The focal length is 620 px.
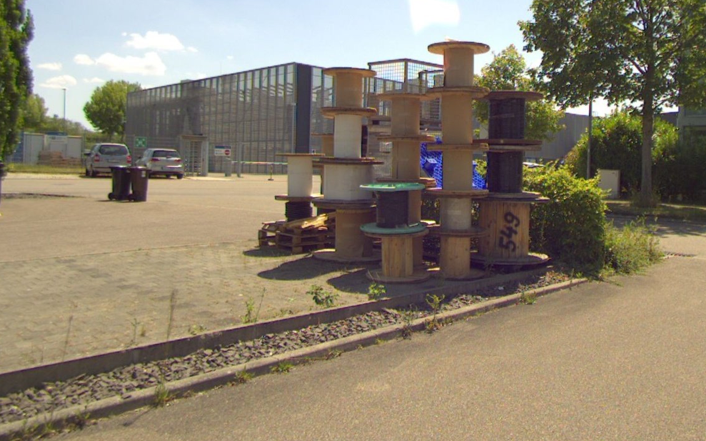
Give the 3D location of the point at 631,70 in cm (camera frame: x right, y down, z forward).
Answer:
(967, -498, 2015)

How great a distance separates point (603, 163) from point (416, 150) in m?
17.5

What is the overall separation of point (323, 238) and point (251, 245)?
42.9 inches

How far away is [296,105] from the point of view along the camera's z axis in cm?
5191

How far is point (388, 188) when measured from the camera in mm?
7291

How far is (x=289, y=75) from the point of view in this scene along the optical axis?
51243mm

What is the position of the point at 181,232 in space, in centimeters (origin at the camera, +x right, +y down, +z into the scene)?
(-288, 17, 1091)

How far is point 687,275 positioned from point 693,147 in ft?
54.3

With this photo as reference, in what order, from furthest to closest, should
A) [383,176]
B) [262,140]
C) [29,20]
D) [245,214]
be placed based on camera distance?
[262,140] → [29,20] → [245,214] → [383,176]

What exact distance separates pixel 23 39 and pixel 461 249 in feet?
50.5

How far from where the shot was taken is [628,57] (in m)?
18.8

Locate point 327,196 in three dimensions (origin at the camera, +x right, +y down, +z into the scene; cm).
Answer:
(-35, -33, 875)

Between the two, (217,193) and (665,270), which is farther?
(217,193)

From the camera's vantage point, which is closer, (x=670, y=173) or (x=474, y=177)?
(x=474, y=177)

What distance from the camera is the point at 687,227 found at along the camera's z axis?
1366 cm

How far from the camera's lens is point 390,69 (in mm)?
9017

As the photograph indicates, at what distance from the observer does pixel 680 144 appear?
73.9 ft

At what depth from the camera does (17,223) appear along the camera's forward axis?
1193 centimetres

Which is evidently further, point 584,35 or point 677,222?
point 584,35

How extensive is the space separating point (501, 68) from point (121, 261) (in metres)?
24.1

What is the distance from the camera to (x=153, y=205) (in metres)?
15.7

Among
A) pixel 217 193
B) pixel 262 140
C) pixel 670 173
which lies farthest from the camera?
pixel 262 140

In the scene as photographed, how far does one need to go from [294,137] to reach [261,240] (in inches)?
1674
